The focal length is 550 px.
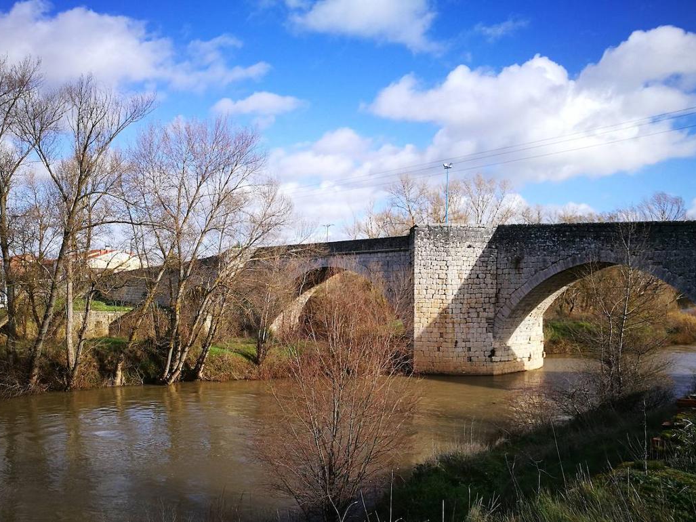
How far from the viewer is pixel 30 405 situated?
13.6 m

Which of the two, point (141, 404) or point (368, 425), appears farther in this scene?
point (141, 404)

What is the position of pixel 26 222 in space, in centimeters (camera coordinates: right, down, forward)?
(-882, -105, 1469)

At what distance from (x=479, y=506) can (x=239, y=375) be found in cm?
1421

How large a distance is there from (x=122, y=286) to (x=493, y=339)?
475 inches

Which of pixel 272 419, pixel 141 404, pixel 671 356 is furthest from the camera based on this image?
pixel 671 356

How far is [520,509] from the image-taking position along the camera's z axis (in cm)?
484

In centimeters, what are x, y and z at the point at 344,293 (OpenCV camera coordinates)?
(-13, 117, 1938)

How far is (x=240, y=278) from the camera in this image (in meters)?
17.1

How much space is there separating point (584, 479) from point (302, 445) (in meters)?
3.08

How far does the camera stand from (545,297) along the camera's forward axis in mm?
19064

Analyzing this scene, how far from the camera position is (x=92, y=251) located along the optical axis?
16.0m

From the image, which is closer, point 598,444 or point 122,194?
point 598,444

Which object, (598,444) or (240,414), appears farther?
(240,414)

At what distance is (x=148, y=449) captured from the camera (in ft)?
33.5

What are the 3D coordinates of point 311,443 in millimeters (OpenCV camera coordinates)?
(-446, 2207, 6602)

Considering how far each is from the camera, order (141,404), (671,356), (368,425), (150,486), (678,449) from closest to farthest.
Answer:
(678,449)
(368,425)
(150,486)
(141,404)
(671,356)

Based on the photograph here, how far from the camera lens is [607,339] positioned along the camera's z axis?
11180mm

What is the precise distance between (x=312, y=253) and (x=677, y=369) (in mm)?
13338

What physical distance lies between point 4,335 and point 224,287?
254 inches

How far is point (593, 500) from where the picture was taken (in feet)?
14.4

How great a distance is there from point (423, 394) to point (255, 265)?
6.99 meters

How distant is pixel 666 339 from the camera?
1426cm
